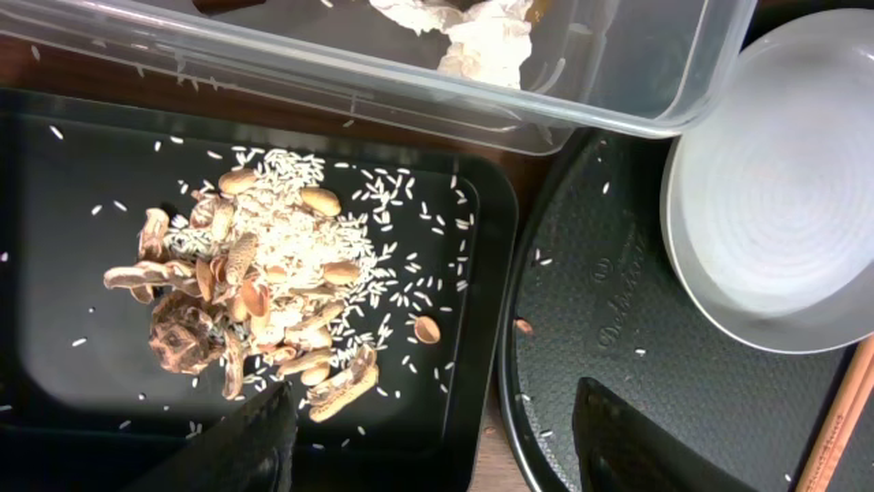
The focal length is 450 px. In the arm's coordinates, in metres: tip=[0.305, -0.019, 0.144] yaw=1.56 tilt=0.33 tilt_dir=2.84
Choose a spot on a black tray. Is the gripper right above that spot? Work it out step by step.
Black tray: pixel (71, 387)
Spot straight below the gripper: (409, 270)
Gap right in the image ≈ -0.180 m
Gap up in the image ≈ -0.061 m
Image right, in the arm's axes = (cos(yaw), sin(yaw)) = (cos(1.56), sin(1.56)) = (0.011, 1.000)
Image up, in the arm's axes = (-sin(yaw), cos(yaw)) = (-1.000, 0.011)
Move = gap right * image right + gap up * image up = -0.180 * (0.011, 1.000) + (-0.061) * (-1.000, 0.011) = (0.059, -0.181) m
New position = tip + move = (0.305, -0.019) + (0.059, -0.181) = (0.364, -0.200) m
Distance to move = sqrt(0.059^2 + (-0.181)^2) = 0.190 m
Lined up (within 0.02 m)? 0.190 >= 0.02, so no
